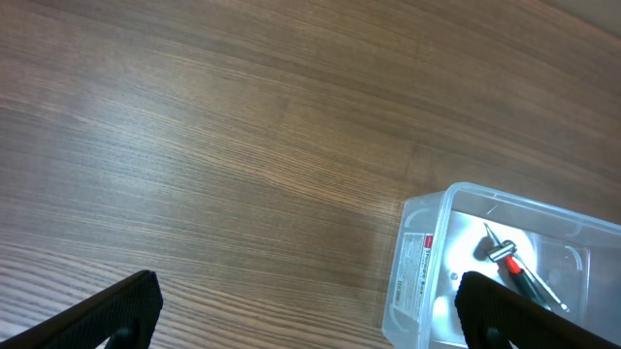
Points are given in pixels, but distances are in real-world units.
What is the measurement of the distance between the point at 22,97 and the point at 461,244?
500mm

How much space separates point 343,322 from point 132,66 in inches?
14.01

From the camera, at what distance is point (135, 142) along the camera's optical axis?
32.0 centimetres

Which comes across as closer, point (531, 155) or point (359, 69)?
point (359, 69)

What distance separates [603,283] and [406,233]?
0.318m

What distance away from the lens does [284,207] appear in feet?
1.132

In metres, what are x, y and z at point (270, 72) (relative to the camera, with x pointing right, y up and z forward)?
(-0.046, 0.118, 0.359)

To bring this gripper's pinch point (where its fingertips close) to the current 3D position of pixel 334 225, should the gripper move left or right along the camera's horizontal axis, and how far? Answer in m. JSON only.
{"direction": "right", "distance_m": 0.027}

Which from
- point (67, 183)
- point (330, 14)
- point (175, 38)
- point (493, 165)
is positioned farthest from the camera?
point (493, 165)

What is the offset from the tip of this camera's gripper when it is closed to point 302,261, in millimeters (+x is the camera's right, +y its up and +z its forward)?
(-8, -59, 248)

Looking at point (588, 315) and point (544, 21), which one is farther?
point (544, 21)

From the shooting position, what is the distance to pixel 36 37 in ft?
1.021

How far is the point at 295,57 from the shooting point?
0.368 m

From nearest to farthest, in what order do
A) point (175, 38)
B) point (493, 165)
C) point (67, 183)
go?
point (67, 183) → point (175, 38) → point (493, 165)

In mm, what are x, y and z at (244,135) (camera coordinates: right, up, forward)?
(-73, 44, 345)

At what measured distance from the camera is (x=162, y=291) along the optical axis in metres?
0.309

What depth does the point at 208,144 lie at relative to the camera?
335mm

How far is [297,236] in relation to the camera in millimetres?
345

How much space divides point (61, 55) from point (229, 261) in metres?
0.268

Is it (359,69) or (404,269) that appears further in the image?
(359,69)

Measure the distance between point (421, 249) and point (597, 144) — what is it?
36.5cm

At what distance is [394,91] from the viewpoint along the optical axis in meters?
0.391

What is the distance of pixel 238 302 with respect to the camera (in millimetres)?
324

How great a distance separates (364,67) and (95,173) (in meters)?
0.317

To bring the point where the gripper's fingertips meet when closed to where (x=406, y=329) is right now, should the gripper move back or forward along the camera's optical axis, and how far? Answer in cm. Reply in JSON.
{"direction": "forward", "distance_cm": 19.9}

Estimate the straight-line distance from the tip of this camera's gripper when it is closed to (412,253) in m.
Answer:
0.253

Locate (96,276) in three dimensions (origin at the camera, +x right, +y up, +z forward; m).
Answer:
(-0.205, -0.097, 0.298)
